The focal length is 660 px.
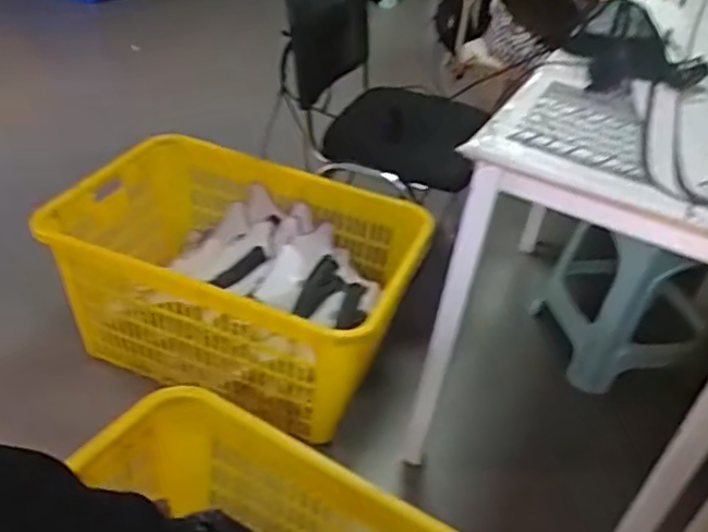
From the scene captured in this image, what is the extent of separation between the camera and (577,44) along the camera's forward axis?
1.340 metres

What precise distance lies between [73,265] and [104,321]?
15.9 centimetres

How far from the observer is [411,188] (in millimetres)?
1618

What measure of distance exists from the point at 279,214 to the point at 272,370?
0.446m

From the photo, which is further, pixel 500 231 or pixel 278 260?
pixel 500 231

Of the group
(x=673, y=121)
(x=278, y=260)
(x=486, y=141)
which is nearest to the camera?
(x=486, y=141)

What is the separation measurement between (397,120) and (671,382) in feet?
2.966

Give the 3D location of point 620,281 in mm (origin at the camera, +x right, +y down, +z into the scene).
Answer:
(630, 37, 1571)

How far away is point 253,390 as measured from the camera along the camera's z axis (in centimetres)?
140.1

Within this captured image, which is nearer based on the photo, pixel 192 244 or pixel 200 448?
pixel 200 448

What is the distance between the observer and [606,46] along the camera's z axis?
1316 millimetres

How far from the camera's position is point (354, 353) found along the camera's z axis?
3.933 feet

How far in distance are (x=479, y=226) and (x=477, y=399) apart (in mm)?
875

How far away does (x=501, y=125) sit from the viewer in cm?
103.0

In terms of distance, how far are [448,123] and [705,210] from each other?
0.835m

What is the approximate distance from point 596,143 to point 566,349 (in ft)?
2.601

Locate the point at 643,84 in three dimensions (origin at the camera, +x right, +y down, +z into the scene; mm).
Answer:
(540, -339, 1240)

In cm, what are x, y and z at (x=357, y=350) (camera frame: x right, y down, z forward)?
(0.7, 15.1, 119.2)

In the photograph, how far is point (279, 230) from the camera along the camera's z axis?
159.6 centimetres

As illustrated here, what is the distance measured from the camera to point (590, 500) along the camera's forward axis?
170.6cm

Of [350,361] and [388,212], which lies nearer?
[350,361]

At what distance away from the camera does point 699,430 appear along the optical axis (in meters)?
1.001

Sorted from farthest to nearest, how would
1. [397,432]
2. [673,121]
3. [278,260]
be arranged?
1. [278,260]
2. [397,432]
3. [673,121]
